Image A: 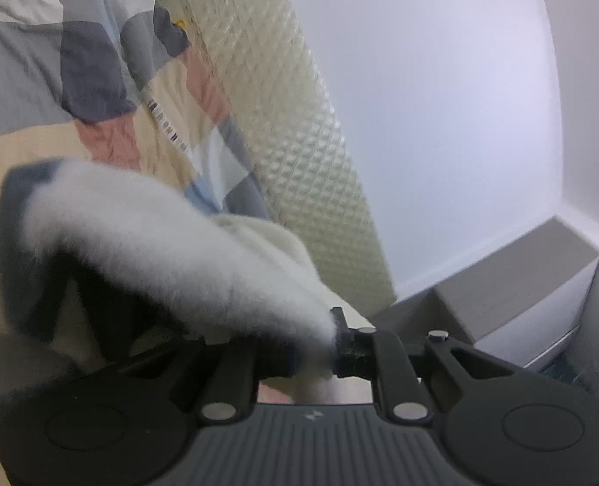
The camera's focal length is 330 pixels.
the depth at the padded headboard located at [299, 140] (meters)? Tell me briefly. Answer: 1.22 m.
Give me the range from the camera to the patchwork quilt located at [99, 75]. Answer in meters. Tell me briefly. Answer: 0.37 m or so.
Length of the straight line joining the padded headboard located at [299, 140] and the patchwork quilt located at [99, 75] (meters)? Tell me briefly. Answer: Straight line: 0.92 m.
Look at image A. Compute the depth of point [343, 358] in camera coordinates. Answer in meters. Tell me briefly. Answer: Around 0.10 m.
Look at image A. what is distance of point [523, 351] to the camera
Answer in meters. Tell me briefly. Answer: Approximately 1.62 m.
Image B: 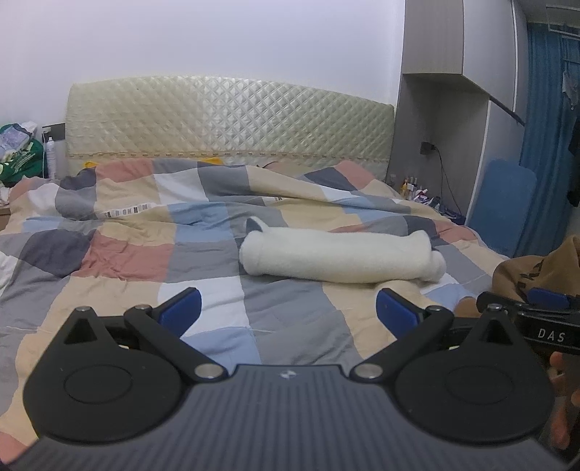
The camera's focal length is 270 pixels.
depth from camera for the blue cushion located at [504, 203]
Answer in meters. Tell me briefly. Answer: 1.22 m.
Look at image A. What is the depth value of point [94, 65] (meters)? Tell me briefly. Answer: Around 0.35 m.
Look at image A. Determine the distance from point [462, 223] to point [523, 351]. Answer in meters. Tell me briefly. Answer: roughly 0.93 m
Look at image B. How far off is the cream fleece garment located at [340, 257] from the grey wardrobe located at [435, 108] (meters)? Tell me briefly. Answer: Around 1.65 m, point to point.
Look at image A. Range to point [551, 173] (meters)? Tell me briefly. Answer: Roughly 1.69 m from the viewpoint.
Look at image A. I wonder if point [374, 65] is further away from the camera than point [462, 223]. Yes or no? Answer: No.
